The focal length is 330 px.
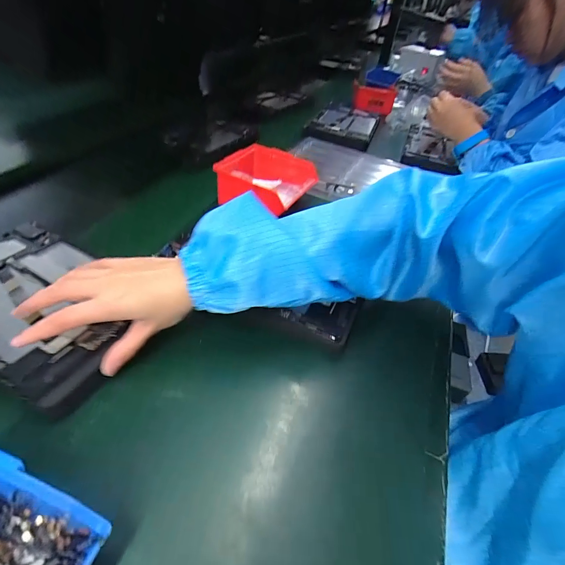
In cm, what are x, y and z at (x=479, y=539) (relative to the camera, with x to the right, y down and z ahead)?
(16.0, 20.9, 26.6)

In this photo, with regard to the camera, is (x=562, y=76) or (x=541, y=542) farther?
(x=562, y=76)

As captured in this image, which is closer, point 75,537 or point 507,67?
point 75,537

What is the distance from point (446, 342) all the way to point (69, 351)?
0.375m

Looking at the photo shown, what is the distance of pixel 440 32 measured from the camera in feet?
3.683

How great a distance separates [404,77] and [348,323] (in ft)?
4.298

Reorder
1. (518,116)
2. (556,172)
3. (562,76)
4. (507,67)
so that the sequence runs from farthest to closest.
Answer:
(507,67) > (518,116) > (562,76) > (556,172)

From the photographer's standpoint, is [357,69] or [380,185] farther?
[357,69]

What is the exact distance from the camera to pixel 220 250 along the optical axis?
0.914 feet

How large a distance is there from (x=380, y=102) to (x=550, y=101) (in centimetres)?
46.4

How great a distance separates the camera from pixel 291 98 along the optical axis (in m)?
0.921

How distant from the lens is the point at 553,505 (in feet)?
0.606

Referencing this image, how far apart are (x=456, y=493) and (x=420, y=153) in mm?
655

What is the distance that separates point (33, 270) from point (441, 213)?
424 millimetres

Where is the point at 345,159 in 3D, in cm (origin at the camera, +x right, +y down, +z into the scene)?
(13.6, -26.6, 70.7)

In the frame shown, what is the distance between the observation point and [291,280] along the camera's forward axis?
0.958 feet

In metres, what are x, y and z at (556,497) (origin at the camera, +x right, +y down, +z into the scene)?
(0.154, 0.121, 0.184)

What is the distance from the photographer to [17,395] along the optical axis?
0.856ft

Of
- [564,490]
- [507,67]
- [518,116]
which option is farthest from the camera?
[507,67]

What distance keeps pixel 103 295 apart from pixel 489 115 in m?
0.929

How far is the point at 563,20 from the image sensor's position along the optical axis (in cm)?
49.8

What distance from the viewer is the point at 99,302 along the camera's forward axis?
273mm

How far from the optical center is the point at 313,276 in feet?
0.979
